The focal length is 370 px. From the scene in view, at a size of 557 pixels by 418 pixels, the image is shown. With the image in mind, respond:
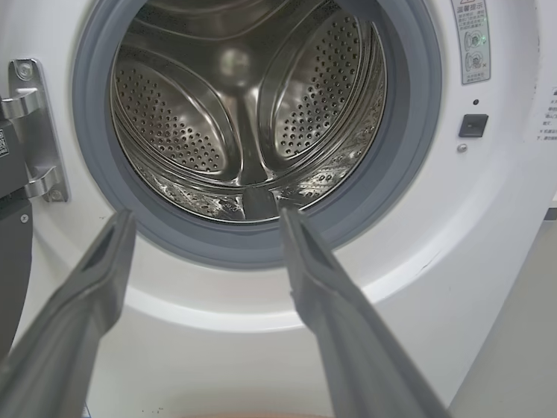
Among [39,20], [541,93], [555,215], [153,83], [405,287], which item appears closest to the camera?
[39,20]

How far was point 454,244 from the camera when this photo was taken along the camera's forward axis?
1.383 feet

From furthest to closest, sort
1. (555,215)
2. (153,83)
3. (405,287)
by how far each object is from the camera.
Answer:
(555,215)
(153,83)
(405,287)

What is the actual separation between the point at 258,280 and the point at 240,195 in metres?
0.339

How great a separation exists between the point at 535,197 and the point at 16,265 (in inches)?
19.75

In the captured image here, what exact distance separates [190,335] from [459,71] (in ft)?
1.303

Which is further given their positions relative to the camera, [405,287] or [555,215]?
[555,215]

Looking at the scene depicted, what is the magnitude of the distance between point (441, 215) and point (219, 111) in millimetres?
466

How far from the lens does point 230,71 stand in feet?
2.259

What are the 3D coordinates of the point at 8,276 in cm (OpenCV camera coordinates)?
(-23.2, 6.0, 28.3)

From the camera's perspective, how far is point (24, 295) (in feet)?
0.994

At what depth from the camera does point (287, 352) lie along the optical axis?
1.570ft

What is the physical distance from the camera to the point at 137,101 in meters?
0.689

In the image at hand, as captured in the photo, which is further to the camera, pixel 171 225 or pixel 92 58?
pixel 171 225

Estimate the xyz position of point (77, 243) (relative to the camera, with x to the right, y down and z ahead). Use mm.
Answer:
(-223, 40, 379)

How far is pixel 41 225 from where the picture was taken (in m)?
0.351

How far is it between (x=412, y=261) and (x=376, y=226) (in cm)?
6.2

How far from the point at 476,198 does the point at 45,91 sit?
0.432m

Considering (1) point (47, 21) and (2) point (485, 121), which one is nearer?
(1) point (47, 21)

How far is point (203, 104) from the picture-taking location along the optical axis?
714 mm

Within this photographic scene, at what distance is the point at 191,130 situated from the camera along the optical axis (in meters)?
0.738

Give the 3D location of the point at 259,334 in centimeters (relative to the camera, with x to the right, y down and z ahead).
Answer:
(-2.4, 15.4, 45.6)

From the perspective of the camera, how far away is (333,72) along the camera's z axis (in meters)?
0.729
